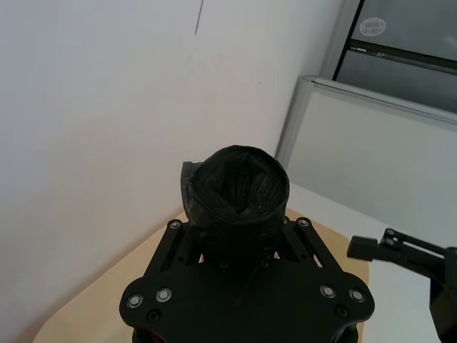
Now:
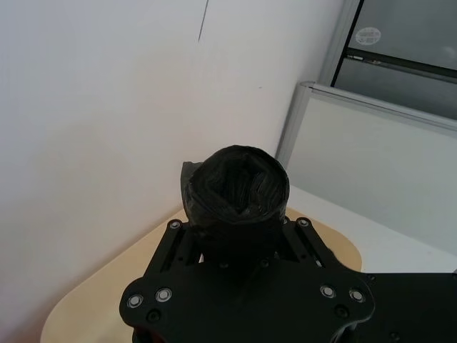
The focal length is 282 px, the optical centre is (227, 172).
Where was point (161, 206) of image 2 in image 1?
[161, 209]
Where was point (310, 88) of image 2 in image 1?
[313, 82]
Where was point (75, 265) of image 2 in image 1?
[73, 274]
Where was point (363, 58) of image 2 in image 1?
[366, 50]
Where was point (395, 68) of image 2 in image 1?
[400, 60]
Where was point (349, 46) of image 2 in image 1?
[352, 37]
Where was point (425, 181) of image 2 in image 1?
[428, 177]
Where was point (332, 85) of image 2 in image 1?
[334, 78]
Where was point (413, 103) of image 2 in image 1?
[417, 96]
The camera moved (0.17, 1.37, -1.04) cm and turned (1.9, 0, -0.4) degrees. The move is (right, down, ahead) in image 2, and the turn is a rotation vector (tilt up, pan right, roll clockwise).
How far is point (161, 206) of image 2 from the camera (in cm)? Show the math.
In image 1: (161, 209)
Lens distortion: small
With the camera's turn undone = (161, 209) rotated by (-1.9, 0, 0.4) degrees = (160, 218)
Shift in y = 218 - 206 = 12 px
Pixels from centre = 218 - 172 = 46 px
Depth = (focal length · move down - pixels from centre · move ahead) / shift = (282 · 1.37 - 46 · (-1.04)) / 12 = (386.34 - (-47.84)) / 12 = 434.18 / 12 = 36.2 cm
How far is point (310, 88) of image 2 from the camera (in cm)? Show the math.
In image 1: (313, 82)
Lens distortion: small
With the camera's turn undone = (313, 82) rotated by (-1.9, 0, 0.4) degrees = (313, 93)
Shift in y = 93 - 88 = 5 px, too small to triangulate
Depth ≈ 64.3 cm
